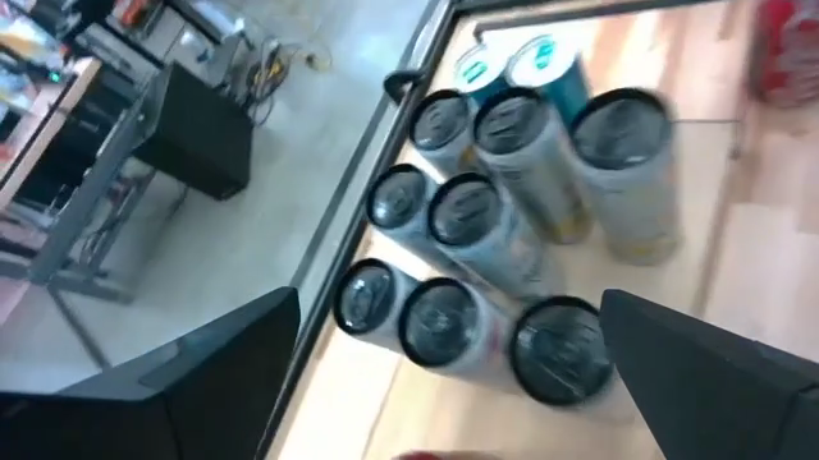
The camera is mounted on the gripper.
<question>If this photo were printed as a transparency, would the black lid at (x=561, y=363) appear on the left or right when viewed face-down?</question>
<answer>left</answer>
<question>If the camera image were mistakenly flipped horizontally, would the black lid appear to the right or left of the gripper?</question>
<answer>left</answer>
